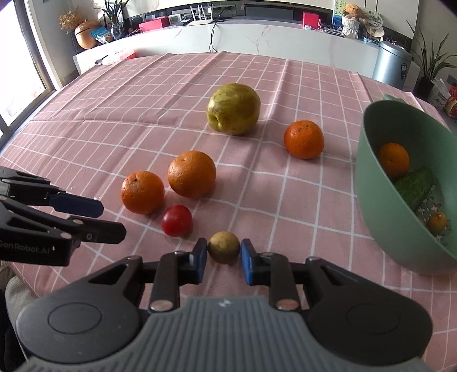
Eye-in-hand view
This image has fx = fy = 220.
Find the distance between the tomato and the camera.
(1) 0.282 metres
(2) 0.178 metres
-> 2
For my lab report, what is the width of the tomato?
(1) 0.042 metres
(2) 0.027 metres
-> 2
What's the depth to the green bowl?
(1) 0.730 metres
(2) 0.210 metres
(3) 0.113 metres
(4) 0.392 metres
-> 3
